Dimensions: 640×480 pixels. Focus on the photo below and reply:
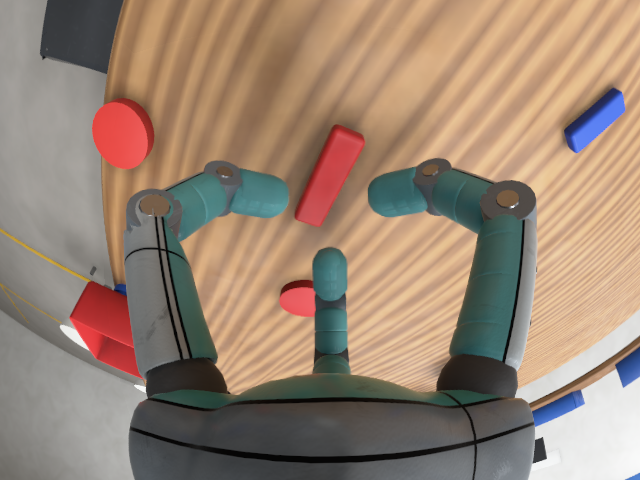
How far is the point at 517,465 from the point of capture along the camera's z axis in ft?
0.089

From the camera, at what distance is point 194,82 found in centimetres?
11.4

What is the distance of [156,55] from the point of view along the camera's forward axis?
0.101 m

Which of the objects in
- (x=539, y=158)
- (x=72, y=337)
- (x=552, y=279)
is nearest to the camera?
(x=539, y=158)

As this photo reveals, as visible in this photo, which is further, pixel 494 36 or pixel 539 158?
pixel 539 158

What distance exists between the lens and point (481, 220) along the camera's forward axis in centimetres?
7.3

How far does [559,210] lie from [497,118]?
110 mm

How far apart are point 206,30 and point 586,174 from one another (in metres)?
0.265

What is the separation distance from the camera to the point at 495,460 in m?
0.027

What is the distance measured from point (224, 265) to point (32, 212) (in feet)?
6.675

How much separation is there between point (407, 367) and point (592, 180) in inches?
13.07

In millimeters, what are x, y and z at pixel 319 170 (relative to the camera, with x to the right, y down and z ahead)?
(0, -36, 139)

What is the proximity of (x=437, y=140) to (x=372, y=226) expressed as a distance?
7.0 centimetres

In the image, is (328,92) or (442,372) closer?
(442,372)

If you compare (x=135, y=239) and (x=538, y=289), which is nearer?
(x=135, y=239)

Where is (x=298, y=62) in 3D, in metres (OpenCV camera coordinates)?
(-0.010, -0.083, 0.110)

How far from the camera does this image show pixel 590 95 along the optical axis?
97 millimetres

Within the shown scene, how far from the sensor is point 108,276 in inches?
58.83

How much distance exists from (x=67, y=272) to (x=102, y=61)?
6.235ft

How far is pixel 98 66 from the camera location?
1.511 feet

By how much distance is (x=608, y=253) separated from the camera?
0.640ft

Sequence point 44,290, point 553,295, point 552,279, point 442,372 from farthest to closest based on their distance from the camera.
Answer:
point 44,290 > point 553,295 > point 552,279 > point 442,372

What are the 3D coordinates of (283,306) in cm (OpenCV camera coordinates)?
(-3.1, 5.7, 23.0)
